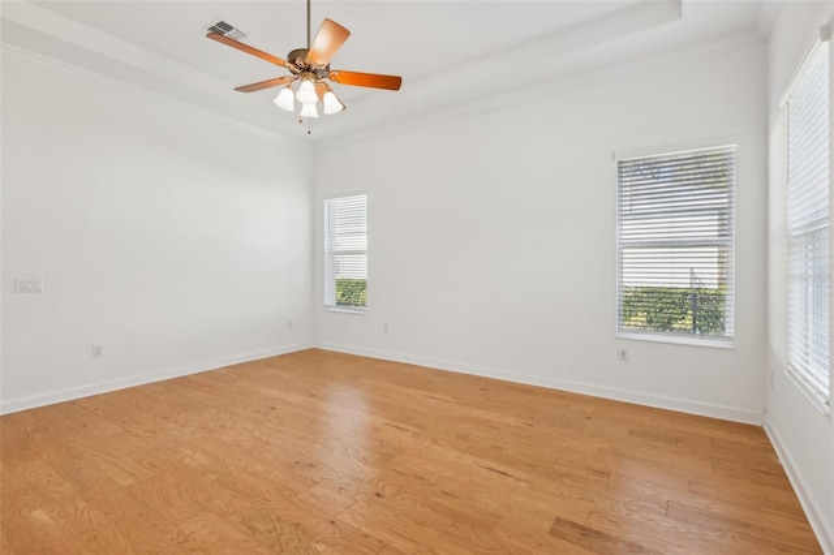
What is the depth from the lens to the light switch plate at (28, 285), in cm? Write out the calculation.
Edge pixels: (13, 285), (42, 285)
Real size parallel to the image plane ≈ 24.6 cm
Size in pixels = 42 - 13 = 29 px
Focal length ≈ 400 px
Distance = focal length * real size / size in pixels = 400 * 24.6 / 29 = 339.3 cm
